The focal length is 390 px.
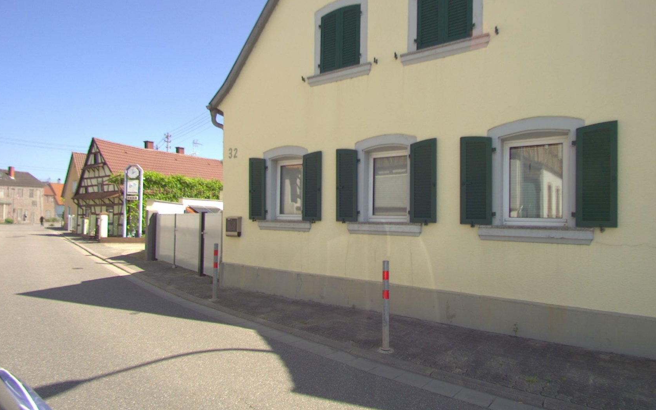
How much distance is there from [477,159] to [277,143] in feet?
12.5

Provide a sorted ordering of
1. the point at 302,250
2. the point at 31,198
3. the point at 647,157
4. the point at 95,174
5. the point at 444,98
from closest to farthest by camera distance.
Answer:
1. the point at 647,157
2. the point at 444,98
3. the point at 302,250
4. the point at 95,174
5. the point at 31,198

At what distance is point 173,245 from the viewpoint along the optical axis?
38.1 feet

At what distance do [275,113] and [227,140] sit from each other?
1.43 m

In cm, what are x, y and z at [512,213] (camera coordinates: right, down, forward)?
(238, 10, 495)

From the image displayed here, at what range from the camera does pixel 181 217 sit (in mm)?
11153

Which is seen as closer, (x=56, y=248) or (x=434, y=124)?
(x=434, y=124)

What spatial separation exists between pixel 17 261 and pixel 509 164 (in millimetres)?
12043

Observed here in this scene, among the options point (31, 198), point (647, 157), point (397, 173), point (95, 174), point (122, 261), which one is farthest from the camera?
point (31, 198)

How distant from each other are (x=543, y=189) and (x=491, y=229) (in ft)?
2.75

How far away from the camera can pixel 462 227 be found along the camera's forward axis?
212 inches

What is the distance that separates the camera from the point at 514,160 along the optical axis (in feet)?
17.4

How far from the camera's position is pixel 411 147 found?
5824mm

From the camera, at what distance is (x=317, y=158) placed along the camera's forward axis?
6.83 meters

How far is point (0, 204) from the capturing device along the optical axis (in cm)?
6763

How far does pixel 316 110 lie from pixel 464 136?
9.05 feet

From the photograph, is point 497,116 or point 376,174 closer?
point 497,116

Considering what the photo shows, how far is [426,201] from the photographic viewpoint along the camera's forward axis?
18.6 ft

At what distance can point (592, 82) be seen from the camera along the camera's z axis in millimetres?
4528

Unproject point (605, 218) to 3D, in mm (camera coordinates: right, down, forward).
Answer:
(3203, 157, 4404)

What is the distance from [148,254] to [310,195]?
8.66 meters

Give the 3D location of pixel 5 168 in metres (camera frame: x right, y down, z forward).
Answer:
(-58.56, -6.51, 72.57)

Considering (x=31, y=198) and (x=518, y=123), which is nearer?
(x=518, y=123)
